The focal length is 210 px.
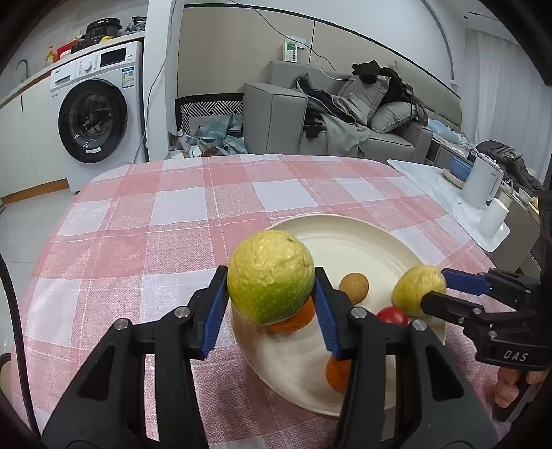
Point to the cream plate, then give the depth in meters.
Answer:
(345, 221), 0.268 meters

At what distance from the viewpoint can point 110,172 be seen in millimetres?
368

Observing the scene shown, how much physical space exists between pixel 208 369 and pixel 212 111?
6.294ft

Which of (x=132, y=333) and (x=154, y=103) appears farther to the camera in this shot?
(x=154, y=103)

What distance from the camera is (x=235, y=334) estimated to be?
0.450 ft

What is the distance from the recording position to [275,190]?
0.361 m

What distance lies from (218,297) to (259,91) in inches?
57.33

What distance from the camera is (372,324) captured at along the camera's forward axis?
0.067m

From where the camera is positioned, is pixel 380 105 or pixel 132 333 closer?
pixel 132 333

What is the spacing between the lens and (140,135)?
1145 mm

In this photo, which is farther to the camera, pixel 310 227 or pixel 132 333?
pixel 310 227

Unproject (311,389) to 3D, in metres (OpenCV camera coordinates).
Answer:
(0.032, 0.137, 0.126)

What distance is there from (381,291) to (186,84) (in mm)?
1933

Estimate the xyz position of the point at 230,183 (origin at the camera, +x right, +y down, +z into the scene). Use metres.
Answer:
(-0.070, -0.058, 0.362)

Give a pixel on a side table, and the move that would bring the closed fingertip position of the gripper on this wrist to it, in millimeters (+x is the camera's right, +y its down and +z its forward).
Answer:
(431, 183), offset (814, -206, 706)

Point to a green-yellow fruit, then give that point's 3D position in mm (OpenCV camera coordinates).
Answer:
(271, 276), at (0, 28, 99)

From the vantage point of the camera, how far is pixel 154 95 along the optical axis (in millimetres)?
1046

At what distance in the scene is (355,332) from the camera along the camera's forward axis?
0.224ft

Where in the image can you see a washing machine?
(97, 104)

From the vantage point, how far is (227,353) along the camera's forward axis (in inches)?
5.99

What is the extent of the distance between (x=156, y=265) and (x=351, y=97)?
1.778 metres

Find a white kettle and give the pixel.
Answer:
(481, 183)

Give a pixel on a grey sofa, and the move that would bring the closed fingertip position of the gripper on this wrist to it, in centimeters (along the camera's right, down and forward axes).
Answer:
(275, 120), offset (2.6, -61.4, 104.1)
